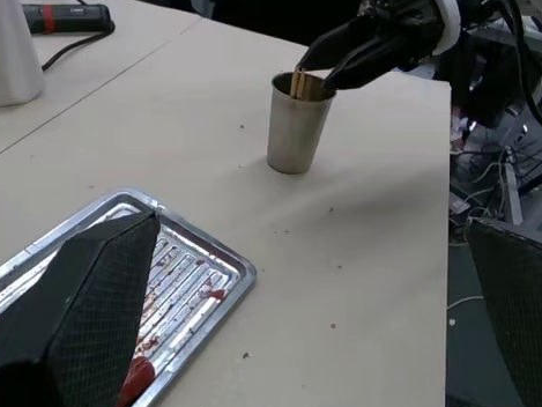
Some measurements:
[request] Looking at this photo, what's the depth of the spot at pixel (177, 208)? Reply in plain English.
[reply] The camera is separated from the spot at pixel (177, 208) by 38.4 centimeters.
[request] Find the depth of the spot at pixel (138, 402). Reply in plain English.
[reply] The spot at pixel (138, 402) lies at roughly 24.4 centimeters from the camera.
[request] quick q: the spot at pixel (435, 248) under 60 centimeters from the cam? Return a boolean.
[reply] True
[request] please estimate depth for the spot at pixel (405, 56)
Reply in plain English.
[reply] From the viewpoint of this photo, the spot at pixel (405, 56) is 34.7 centimeters away.
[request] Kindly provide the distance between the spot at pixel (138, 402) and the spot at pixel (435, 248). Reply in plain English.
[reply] Straight-line distance, the spot at pixel (138, 402) to the spot at pixel (435, 248): 27.2 centimeters.
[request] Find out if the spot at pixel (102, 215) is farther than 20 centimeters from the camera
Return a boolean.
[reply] True
